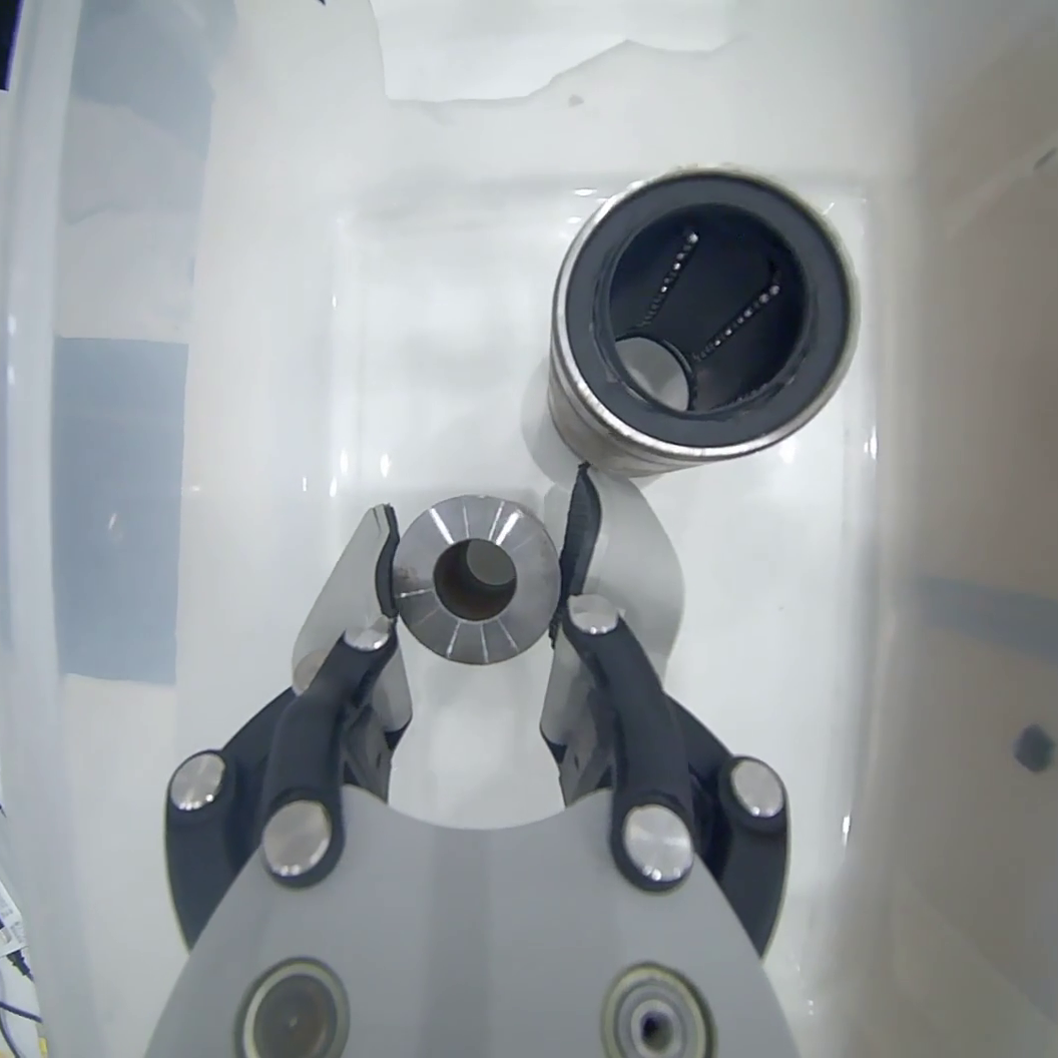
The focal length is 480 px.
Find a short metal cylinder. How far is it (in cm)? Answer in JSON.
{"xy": [705, 376], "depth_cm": 12.7}
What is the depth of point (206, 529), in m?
0.16
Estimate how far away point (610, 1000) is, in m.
0.04
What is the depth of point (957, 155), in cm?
10.5
